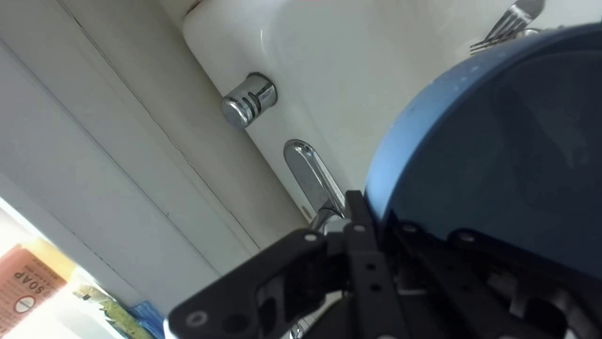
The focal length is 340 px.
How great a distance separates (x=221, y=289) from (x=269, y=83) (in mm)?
334

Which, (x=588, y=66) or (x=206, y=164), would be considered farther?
(x=206, y=164)

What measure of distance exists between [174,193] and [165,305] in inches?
5.69

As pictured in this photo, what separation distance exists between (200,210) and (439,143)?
392 millimetres

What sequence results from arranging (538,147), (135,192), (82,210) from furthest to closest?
(135,192), (82,210), (538,147)

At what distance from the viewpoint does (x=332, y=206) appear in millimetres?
489

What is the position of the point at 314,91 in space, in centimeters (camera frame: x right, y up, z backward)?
(1.2, 9.5, -40.6)

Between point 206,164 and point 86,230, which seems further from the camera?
point 206,164

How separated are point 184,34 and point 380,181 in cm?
38.1

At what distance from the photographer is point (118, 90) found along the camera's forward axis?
406mm

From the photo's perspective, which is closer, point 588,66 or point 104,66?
point 588,66

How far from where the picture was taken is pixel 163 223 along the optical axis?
44.6 centimetres

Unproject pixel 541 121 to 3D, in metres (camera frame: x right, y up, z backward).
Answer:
(0.111, 0.024, -0.162)

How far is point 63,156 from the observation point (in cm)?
36.3

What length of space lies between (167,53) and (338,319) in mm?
436

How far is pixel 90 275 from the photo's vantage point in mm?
377

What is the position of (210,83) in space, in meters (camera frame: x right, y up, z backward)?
(-0.127, 0.122, -0.473)

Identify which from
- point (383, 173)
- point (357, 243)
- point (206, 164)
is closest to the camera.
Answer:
point (357, 243)

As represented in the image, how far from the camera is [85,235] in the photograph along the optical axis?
1.221ft

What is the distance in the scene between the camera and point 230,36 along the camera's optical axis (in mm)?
387

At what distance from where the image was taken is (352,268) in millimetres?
97

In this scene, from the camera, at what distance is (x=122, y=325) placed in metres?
0.390

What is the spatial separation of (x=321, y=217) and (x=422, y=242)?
1.242 ft
